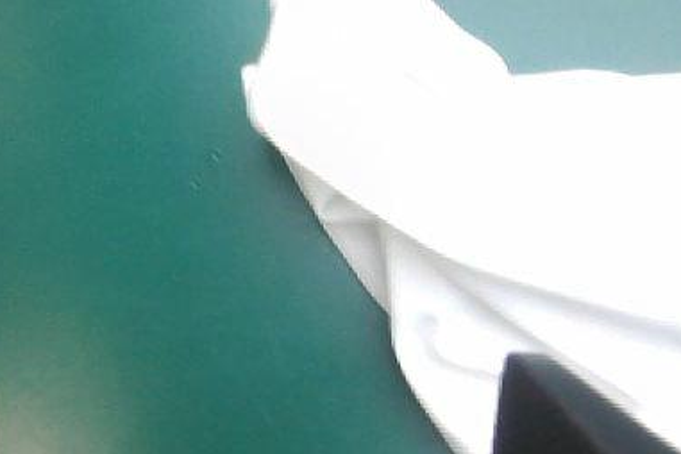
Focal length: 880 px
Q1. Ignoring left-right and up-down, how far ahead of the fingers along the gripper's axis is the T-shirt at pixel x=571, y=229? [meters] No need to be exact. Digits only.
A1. 0.18

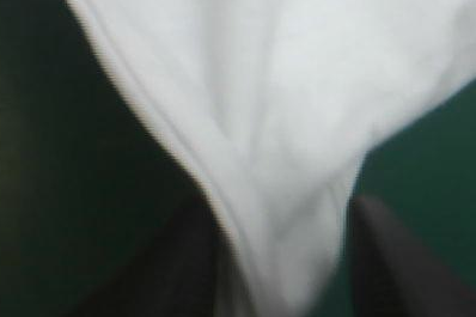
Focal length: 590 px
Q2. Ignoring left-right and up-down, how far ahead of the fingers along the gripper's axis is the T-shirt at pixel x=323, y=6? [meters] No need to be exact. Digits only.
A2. 0.07

